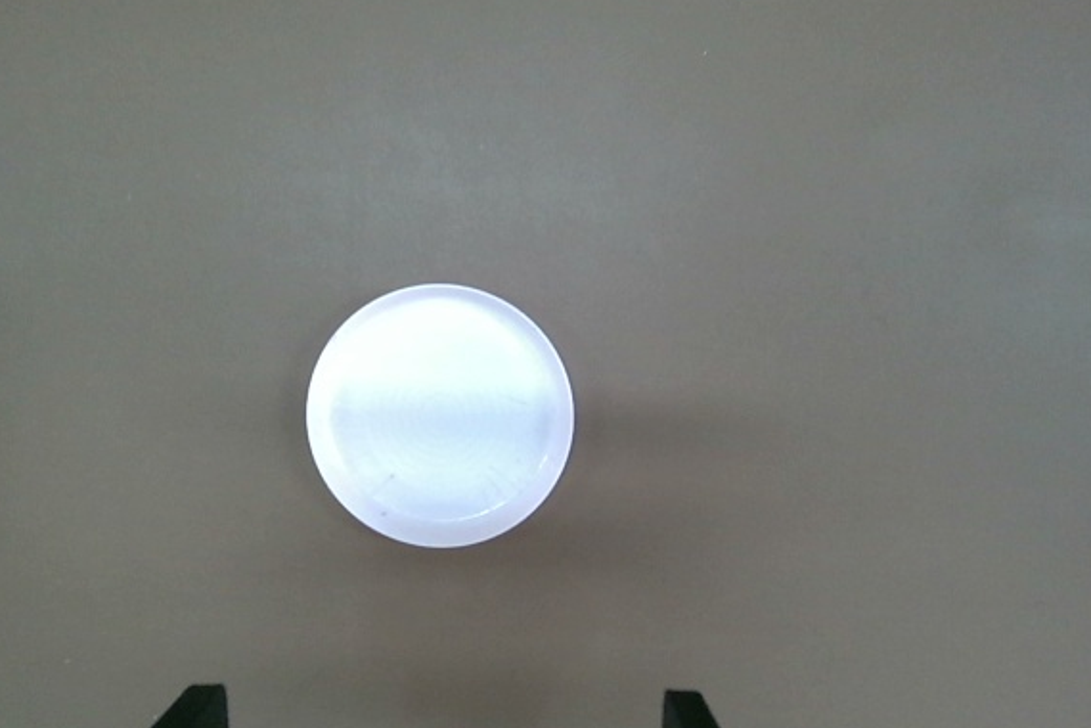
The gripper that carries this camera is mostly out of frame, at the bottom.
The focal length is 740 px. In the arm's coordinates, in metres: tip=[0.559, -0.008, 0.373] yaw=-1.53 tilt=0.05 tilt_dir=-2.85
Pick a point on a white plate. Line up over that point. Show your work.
White plate: pixel (439, 414)
Spot straight below the gripper: (473, 433)
Error right in the picture: about -0.023 m
Error up in the picture: about 0.014 m
Picture right, in the arm's axes = (cos(yaw), sin(yaw)) = (cos(-1.53), sin(-1.53)) = (0.041, -0.999)
Picture up, in the arm's axes = (-sin(yaw), cos(yaw)) = (0.999, 0.041)
Move = error right * picture right + error up * picture up = -0.023 * (0.041, -0.999) + 0.014 * (0.999, 0.041) = (0.013, 0.024) m
Target = tip + move = (0.559, -0.008) + (0.013, 0.024) = (0.572, 0.016) m
Length of the move = sqrt(0.013^2 + 0.024^2) = 0.027 m
Lined up to begin with (within 0.02 m)? 0.027 >= 0.02, so no
